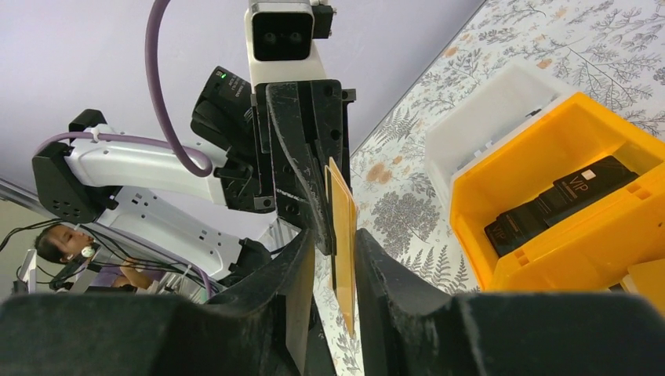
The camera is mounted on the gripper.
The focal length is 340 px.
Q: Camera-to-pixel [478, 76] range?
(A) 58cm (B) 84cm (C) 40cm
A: A
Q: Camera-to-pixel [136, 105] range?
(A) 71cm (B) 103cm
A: A
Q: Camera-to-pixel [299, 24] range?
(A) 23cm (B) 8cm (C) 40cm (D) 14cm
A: A
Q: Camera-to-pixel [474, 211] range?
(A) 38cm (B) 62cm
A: A
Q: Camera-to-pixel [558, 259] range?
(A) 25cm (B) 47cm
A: A
